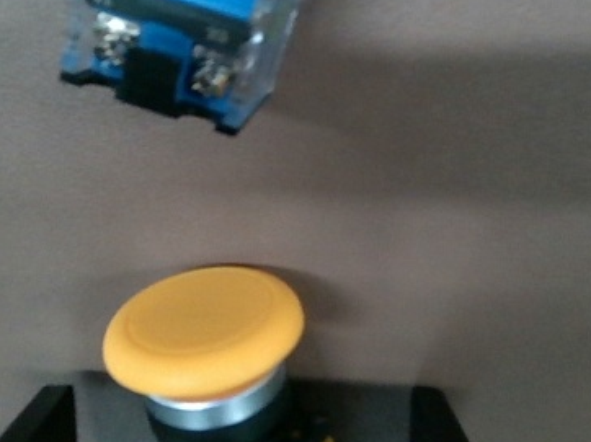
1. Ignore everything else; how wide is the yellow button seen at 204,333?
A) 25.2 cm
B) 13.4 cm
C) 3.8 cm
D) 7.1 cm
C
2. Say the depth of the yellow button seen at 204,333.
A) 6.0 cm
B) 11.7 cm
B
